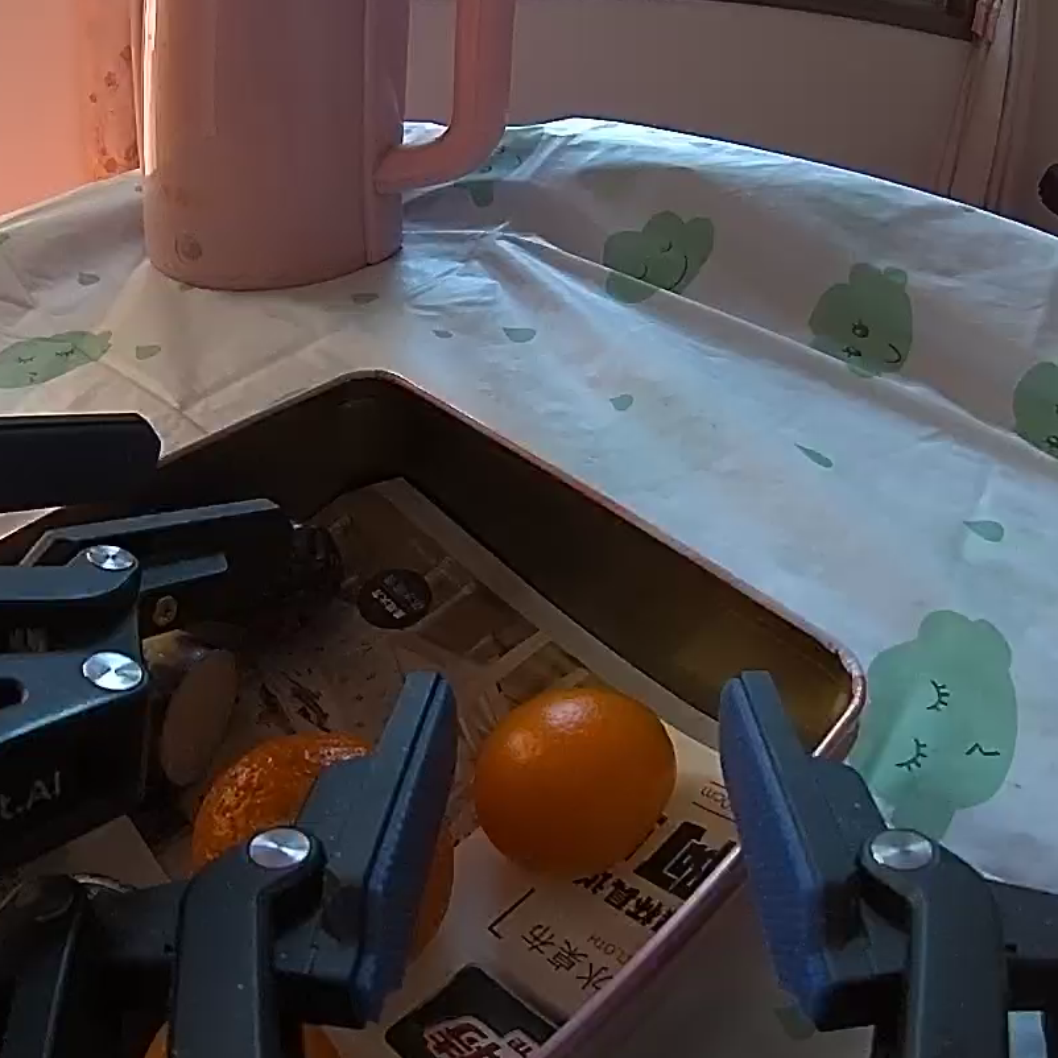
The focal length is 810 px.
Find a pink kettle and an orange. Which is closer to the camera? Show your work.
Pink kettle: pixel (276, 168), depth ≈ 32.2 cm
Orange: pixel (575, 775), depth ≈ 11.6 cm
Depths: 11.6 < 32.2
Closer: orange
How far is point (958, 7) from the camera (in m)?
1.738
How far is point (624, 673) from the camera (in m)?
0.186
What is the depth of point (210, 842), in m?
0.113
